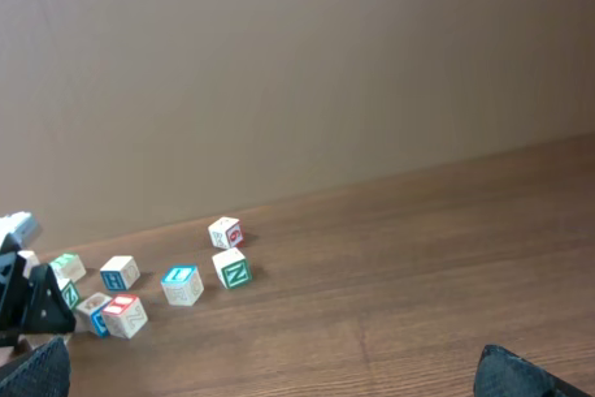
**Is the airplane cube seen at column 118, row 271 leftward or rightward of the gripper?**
left

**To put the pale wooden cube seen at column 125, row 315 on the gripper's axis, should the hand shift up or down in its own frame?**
down

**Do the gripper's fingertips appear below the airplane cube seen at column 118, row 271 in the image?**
yes

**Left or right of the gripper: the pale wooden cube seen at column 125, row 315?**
left

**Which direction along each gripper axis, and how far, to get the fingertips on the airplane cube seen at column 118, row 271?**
7.1 inches left, then 7.7 inches down, then 13.4 inches forward

